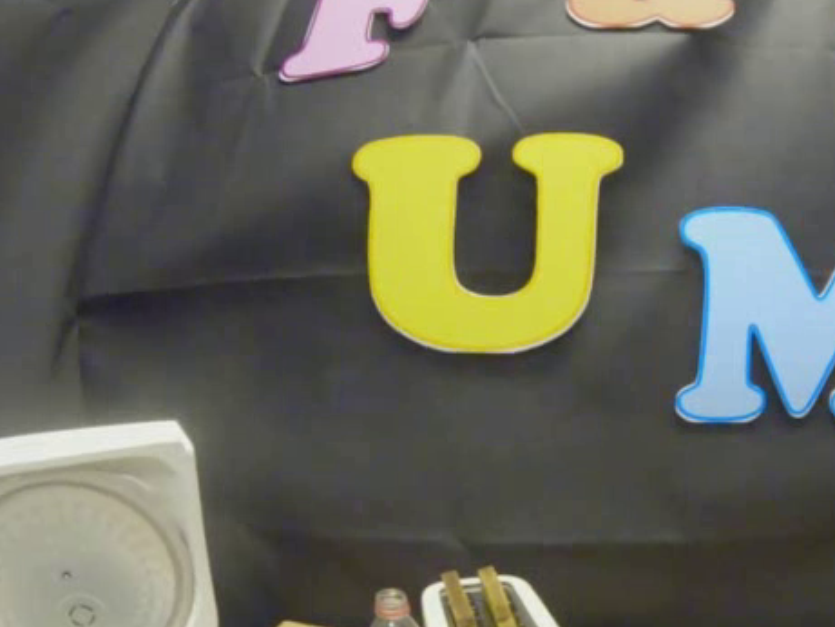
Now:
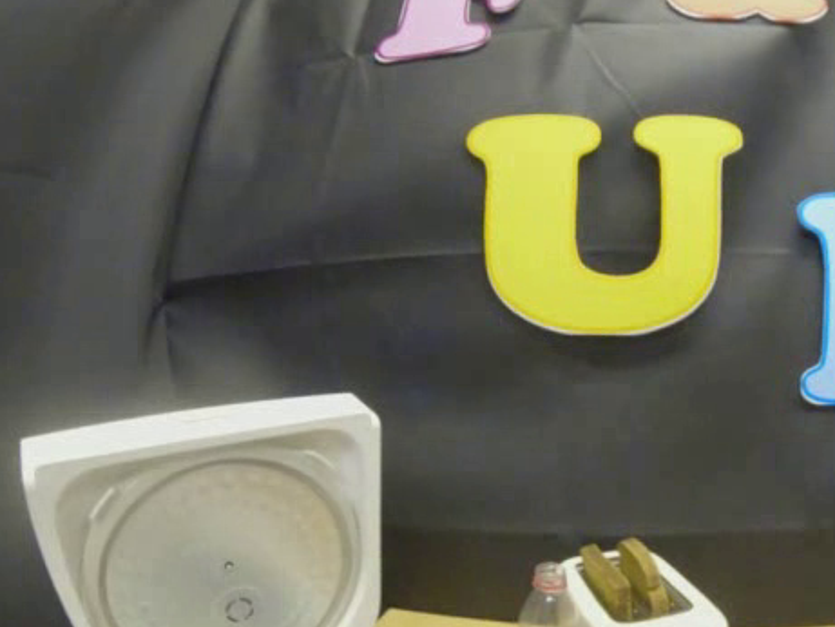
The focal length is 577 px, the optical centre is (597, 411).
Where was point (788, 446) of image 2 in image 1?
[664, 463]
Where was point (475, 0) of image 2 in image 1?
[378, 16]
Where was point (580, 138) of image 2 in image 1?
[460, 159]
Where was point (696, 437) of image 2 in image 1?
[569, 461]
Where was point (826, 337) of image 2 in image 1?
[704, 356]
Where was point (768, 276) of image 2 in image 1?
[651, 293]
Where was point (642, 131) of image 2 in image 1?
[521, 150]
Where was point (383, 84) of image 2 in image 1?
[284, 102]
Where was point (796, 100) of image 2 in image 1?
[691, 111]
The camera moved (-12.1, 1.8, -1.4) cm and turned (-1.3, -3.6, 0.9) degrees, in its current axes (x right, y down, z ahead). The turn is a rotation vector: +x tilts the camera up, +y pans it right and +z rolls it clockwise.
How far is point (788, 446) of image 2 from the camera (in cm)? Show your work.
Match in image 1: (664, 463)
Lens distortion: too large to triangulate
Estimated depth ≈ 76.0 cm
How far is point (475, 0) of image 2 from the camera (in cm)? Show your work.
Match in image 1: (378, 16)
Lens distortion: too large to triangulate
Estimated depth ≈ 66.0 cm
